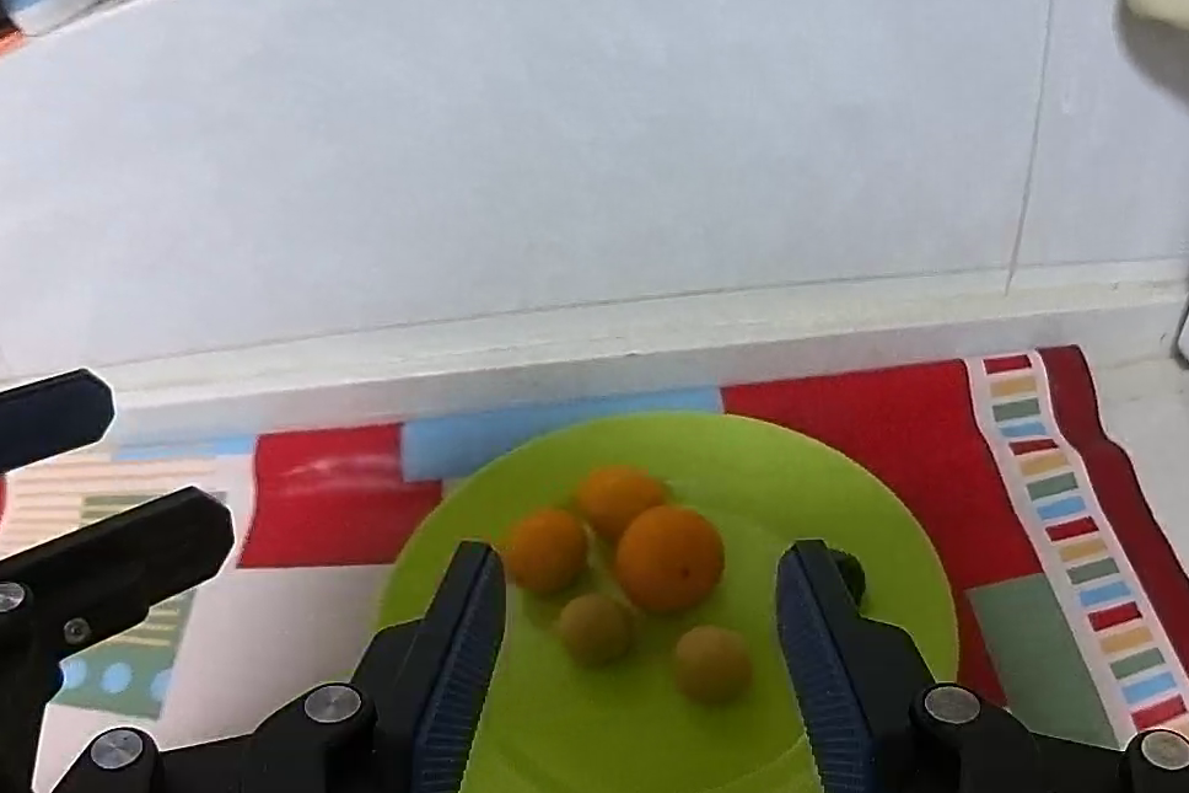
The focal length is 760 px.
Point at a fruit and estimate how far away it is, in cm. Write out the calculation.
Position in the image: (666, 556)
Edges: (631, 598), (708, 520)
Span in pixels = √((708 − 631)² + (598 − 520)²) = 110 px
Real span ≈ 4.0 cm
Distance = focal length × real span / span in pixels = 760 × 4.0 / 110 = 27.6 cm
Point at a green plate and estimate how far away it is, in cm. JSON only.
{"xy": [604, 789], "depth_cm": 22.7}
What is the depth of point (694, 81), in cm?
29.1
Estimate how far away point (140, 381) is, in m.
0.359
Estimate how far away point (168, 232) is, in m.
0.311
